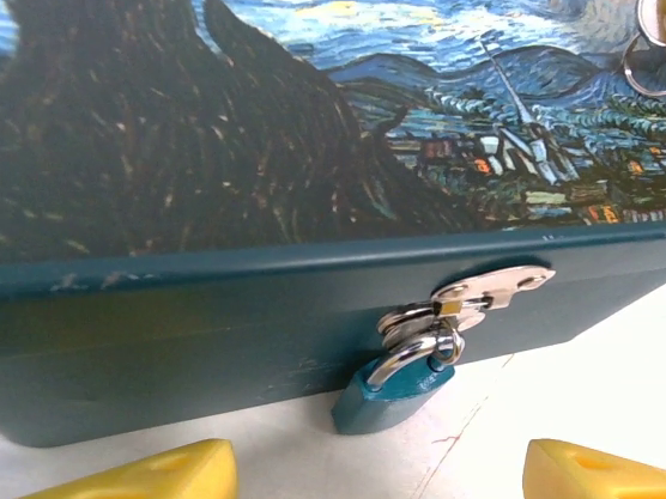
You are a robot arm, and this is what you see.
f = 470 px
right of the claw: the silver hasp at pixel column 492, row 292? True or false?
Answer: true
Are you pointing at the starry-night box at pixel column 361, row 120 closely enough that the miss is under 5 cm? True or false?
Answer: false
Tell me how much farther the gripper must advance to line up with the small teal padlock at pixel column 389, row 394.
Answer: 0.4 in more.
